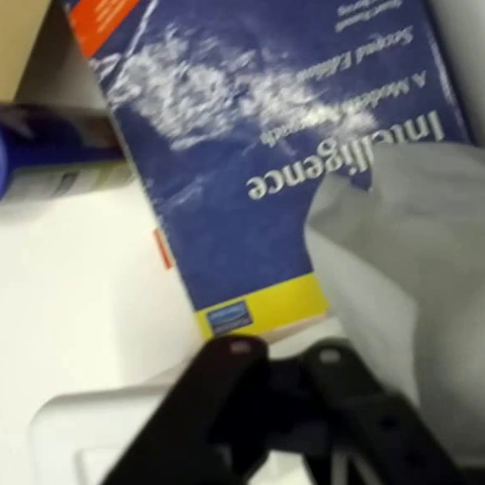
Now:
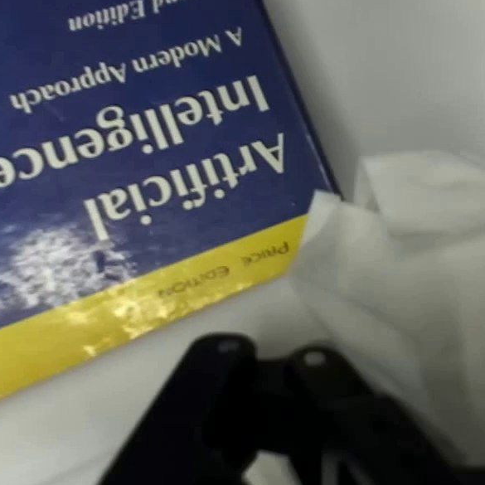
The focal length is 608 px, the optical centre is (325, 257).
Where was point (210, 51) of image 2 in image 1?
[401, 85]
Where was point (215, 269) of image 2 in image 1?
hidden
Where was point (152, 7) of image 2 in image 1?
[359, 51]
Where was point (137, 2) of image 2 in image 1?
[347, 48]
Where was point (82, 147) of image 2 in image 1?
[309, 166]
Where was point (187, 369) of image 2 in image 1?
on the gripper
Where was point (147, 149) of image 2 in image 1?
[353, 166]
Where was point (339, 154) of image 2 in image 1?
out of view
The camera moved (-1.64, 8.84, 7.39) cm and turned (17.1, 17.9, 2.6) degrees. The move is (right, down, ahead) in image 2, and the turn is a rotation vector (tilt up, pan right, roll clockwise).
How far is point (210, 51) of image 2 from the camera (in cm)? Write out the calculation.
Match in image 1: (401, 85)
Lens distortion: small
Without the rotation = (401, 85) rotated by (-17.1, -17.9, -2.6) degrees = (205, 272)
Shift in y = 272 − 51 = 221 px
Pixels from centre = 272 − 257 = 15 px
Depth = (focal length × move down − pixels from centre × move ahead) / shift = (608 × 8.84 − 15 × 7.39) / 221 = (5374.72 − 110.85) / 221 = 5263.87 / 221 = 23.8 cm
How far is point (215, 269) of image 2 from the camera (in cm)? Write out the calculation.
Match in image 1: hidden, so can't triangulate
Estimated depth ≈ 22.6 cm
